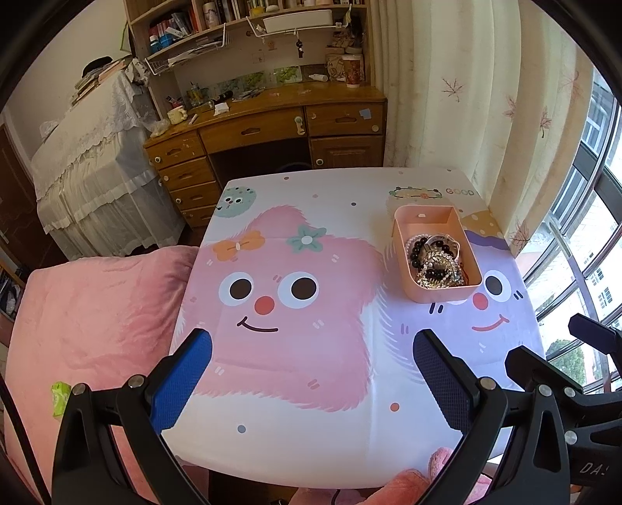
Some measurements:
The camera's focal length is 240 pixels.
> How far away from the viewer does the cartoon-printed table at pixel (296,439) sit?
25.6 cm.
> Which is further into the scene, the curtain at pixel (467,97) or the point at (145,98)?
The point at (145,98).
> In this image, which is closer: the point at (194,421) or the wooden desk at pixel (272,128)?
The point at (194,421).
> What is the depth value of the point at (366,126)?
89.2 cm.
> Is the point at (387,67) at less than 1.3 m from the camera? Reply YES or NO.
YES.
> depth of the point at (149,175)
106.3 cm.
